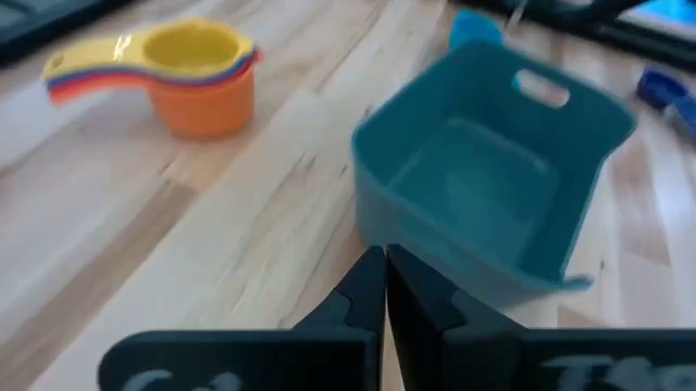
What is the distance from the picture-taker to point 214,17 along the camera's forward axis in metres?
0.406

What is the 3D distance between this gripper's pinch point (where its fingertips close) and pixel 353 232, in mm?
150

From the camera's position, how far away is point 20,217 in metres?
0.226

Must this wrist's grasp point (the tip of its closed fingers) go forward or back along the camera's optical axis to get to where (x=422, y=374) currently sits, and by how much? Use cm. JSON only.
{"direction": "back", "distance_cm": 3.9}

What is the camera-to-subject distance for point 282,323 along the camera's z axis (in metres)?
0.212

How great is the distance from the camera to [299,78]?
36.1 centimetres

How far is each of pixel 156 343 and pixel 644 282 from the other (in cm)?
34.4

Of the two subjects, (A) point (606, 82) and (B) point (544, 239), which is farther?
(A) point (606, 82)

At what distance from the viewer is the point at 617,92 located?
0.446 m

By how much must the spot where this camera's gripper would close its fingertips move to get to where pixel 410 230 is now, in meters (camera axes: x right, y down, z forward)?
(0.022, -0.001, 0.079)

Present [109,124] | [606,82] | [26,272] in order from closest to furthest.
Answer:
[26,272] → [109,124] → [606,82]

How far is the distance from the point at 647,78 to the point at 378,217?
0.464m

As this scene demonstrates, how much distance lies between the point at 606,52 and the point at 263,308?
0.596 meters

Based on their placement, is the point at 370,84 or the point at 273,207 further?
the point at 370,84

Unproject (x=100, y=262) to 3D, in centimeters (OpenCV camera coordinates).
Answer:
(-15.6, 4.0, 21.7)

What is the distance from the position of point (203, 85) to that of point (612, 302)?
0.335m

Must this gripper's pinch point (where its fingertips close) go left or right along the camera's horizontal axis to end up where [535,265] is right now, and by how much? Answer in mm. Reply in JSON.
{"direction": "right", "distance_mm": 116}

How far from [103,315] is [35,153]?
5.80 inches

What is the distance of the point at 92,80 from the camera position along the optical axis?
239 millimetres

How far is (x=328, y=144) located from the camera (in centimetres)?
30.9

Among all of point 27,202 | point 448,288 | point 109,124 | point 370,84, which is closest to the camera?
point 448,288

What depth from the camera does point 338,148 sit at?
0.309m

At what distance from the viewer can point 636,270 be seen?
0.906ft

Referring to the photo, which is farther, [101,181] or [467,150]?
[467,150]

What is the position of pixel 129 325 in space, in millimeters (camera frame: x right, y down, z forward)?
(-126, 73, 198)

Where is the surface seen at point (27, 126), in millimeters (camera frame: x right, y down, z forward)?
(-251, -56, 271)

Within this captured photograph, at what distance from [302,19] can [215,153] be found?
0.810 ft
